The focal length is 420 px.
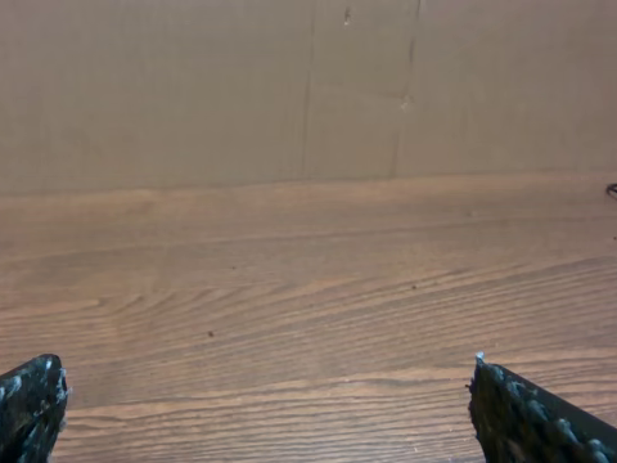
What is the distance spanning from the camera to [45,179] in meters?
0.554

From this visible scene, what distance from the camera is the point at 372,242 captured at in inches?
19.41

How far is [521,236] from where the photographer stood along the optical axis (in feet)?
1.727

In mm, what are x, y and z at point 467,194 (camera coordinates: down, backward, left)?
(-53, -629, -230)

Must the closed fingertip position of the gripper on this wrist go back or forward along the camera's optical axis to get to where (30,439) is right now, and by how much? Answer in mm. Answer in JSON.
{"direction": "back", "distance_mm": 17}

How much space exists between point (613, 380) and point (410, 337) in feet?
0.492

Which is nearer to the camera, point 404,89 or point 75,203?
point 75,203

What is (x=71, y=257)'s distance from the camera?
42.5 centimetres

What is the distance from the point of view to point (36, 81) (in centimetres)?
49.8

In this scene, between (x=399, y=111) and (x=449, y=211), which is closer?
(x=449, y=211)

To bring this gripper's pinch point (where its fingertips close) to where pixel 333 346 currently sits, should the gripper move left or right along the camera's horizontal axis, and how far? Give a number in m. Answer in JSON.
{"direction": "right", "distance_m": 0.028}

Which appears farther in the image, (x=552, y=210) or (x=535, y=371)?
(x=552, y=210)

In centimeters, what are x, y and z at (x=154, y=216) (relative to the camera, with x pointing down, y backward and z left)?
(-1.9, -51.7, 19.5)

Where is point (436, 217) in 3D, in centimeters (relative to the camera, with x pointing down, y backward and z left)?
(-1.7, -55.6, -16.4)

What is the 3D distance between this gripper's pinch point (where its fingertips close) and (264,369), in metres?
0.233

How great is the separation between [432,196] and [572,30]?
0.317 m

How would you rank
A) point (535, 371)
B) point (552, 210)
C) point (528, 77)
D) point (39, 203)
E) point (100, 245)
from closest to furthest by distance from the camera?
point (535, 371) → point (100, 245) → point (39, 203) → point (552, 210) → point (528, 77)

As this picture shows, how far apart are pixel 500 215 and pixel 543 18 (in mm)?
295

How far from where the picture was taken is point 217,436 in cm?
26.5

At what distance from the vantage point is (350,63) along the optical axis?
0.582m

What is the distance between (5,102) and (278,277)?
0.421m

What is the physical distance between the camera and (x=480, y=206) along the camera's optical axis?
59.5 cm

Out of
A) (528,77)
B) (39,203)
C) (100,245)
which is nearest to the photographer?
(100,245)

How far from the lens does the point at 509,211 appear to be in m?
0.584

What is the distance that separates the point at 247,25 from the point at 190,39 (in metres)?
0.074

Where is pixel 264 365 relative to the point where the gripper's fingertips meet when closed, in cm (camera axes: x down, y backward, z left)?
(6.9, -22.5, 2.6)

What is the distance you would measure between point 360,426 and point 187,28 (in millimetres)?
487
